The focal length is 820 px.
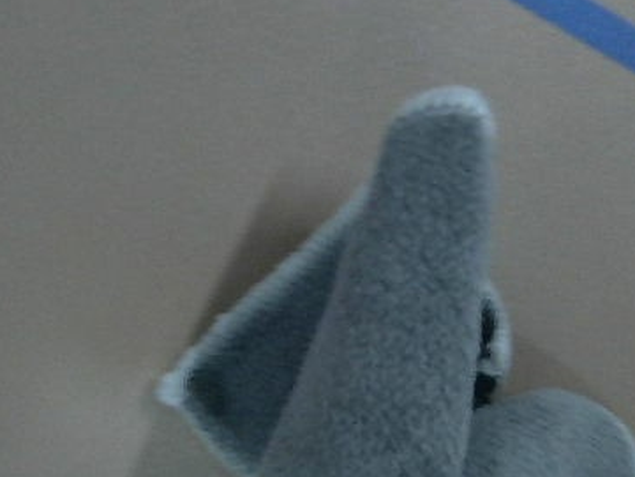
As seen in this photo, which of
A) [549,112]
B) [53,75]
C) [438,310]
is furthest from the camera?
[549,112]

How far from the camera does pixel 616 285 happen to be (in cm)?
22.3

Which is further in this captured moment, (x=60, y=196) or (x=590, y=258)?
(x=590, y=258)

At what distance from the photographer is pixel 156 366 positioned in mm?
203

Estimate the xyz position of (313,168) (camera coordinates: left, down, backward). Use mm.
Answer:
(1, -17, -205)

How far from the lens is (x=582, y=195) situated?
21.9 centimetres

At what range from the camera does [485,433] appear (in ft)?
0.629

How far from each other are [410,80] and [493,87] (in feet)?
0.071

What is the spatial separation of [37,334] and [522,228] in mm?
127

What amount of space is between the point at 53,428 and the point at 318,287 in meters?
0.075

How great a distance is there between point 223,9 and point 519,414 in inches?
4.75

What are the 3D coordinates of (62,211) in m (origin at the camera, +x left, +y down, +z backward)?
(0.061, -0.007, -0.195)

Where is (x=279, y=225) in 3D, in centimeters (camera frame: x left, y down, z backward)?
(1.0, -0.3, -20.5)

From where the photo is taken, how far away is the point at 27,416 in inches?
7.82

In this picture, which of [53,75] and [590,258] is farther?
[590,258]

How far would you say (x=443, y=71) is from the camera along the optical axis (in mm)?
209

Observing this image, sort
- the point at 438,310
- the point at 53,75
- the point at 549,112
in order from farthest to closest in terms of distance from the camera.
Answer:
1. the point at 549,112
2. the point at 53,75
3. the point at 438,310

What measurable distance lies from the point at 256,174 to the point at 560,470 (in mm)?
103

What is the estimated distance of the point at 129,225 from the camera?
19.8 centimetres

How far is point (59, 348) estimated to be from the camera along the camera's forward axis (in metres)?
0.198

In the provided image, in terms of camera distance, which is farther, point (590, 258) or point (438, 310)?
point (590, 258)

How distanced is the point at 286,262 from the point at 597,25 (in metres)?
0.099

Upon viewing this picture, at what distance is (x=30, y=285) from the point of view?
0.642 ft
